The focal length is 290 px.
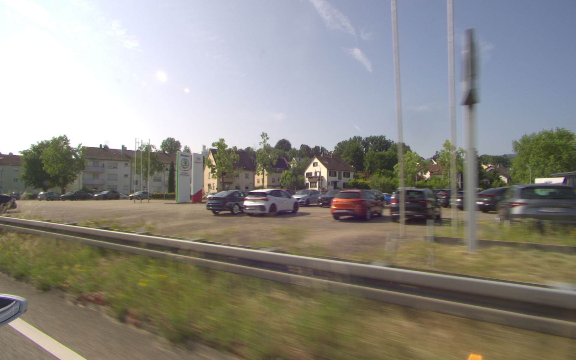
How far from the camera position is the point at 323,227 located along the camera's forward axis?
39.7 feet

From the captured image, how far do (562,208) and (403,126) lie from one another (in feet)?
14.8

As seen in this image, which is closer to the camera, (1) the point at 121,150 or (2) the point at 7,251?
(2) the point at 7,251

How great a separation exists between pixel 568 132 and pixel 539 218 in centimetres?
7531

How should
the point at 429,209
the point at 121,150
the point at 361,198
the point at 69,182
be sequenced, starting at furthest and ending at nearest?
the point at 121,150
the point at 69,182
the point at 361,198
the point at 429,209

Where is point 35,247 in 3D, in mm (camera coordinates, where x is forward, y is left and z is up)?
(5668, 4864, -1145)

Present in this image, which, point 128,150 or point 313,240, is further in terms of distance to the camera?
point 128,150

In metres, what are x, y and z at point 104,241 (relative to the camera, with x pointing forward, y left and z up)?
(4.98, 3.11, -0.92)

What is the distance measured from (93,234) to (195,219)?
1143 cm

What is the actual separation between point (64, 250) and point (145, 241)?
8.01 feet

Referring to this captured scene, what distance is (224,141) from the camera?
57.9 metres

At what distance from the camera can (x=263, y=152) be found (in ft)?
195

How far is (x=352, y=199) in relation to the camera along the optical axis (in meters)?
13.5

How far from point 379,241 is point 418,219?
22.4 feet

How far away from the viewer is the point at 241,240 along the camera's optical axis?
10.3 meters

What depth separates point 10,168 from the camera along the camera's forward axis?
249ft

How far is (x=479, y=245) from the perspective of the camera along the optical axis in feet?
23.8

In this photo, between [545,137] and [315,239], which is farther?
[545,137]

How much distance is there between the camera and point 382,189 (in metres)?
56.5

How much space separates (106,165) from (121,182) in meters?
4.88

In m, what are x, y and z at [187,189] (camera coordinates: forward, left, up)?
(36.15, 12.36, -0.49)

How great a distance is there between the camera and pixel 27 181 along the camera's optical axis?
77557mm

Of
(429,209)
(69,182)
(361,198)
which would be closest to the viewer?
(429,209)
